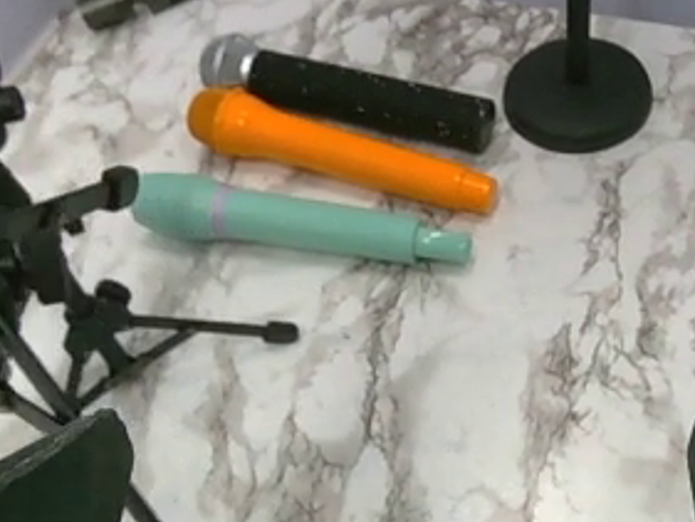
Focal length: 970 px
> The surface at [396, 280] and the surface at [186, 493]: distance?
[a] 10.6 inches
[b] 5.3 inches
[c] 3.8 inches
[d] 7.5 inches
d
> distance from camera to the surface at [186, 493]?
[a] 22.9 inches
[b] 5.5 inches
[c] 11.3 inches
a
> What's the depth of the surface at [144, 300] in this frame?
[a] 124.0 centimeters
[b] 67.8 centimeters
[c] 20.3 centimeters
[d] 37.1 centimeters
b
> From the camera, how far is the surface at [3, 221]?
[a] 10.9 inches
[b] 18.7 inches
a
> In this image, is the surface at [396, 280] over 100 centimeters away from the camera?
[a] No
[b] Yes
a
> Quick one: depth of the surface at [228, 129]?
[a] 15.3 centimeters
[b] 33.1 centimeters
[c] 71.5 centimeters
c
